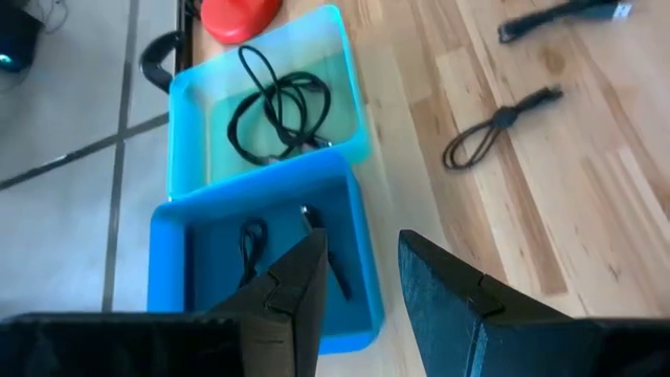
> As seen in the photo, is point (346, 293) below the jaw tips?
yes
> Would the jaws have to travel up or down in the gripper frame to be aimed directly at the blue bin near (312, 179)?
down
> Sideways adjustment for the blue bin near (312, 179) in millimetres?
left: 39 millimetres
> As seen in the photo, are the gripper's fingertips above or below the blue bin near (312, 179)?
below
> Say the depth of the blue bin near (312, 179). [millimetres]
387 millimetres
